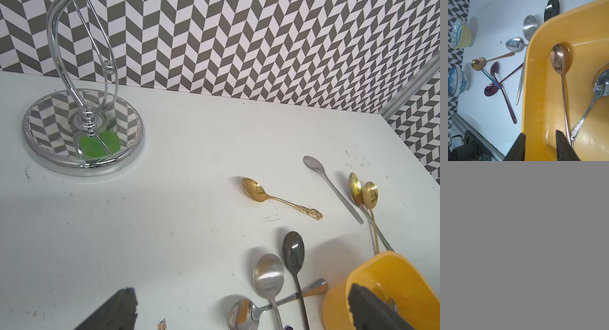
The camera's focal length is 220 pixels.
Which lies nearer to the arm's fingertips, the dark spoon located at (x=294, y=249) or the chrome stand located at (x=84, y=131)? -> dark spoon
